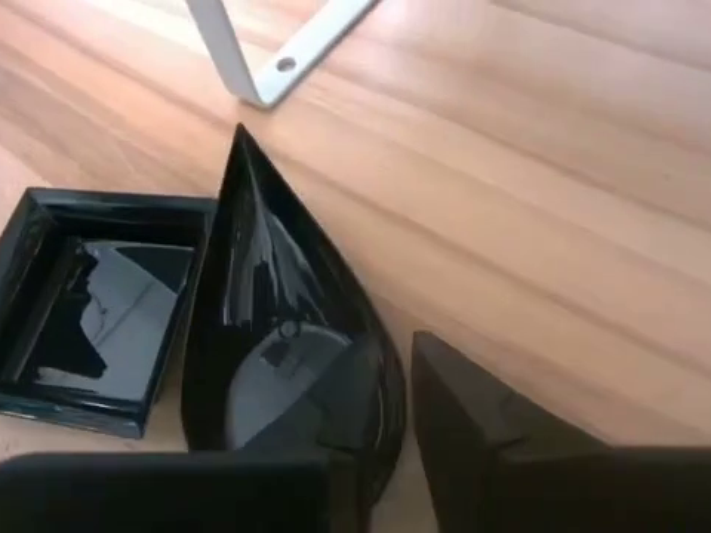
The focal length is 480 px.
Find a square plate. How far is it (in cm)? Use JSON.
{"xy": [52, 353], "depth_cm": 12.8}
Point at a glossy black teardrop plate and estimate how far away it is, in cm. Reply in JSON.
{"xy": [292, 375], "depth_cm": 10.9}
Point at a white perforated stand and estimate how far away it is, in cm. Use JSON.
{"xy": [262, 88], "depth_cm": 16.4}
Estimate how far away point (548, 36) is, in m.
0.160
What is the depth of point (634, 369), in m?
0.109
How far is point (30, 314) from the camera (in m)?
0.132
